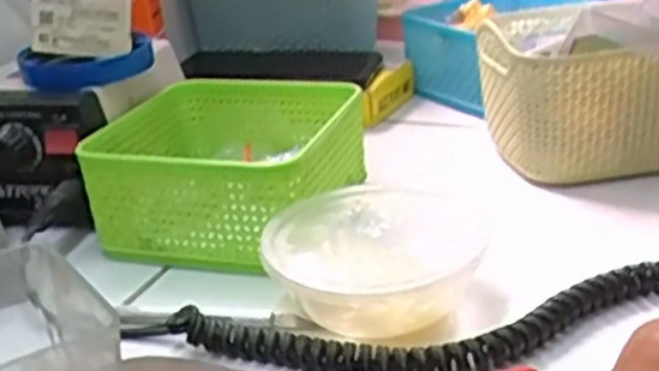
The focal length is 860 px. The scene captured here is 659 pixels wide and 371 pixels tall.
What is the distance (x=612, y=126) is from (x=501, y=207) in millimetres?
100

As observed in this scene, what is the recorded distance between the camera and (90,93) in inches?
19.57

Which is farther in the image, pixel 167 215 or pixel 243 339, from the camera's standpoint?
pixel 167 215

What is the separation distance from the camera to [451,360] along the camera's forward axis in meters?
0.35

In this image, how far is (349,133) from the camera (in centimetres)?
49.8

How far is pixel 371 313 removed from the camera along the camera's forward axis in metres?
0.36

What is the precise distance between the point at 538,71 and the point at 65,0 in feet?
0.88

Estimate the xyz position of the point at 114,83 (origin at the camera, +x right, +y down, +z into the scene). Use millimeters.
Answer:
(-125, -59, 508)

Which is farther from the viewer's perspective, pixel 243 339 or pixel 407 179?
pixel 407 179

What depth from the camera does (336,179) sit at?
0.48 meters

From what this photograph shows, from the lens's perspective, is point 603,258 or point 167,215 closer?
point 167,215

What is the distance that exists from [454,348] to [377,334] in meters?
0.04

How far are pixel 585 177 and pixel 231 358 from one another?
25.0 cm

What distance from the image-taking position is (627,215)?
0.49 meters

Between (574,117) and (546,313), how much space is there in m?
0.16

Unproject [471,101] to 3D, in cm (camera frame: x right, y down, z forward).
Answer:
(10.4, -6.2, 63.0)

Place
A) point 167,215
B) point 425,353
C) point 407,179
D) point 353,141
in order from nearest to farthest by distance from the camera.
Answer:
point 425,353, point 167,215, point 353,141, point 407,179

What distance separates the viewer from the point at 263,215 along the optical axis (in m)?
0.44

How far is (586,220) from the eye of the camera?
513 mm

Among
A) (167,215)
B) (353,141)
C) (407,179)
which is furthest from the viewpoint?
(407,179)

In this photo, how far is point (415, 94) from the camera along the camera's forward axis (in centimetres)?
69.9

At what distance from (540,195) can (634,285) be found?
0.13 metres

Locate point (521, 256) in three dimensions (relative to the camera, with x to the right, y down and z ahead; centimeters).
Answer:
(12.9, 4.8, 57.2)
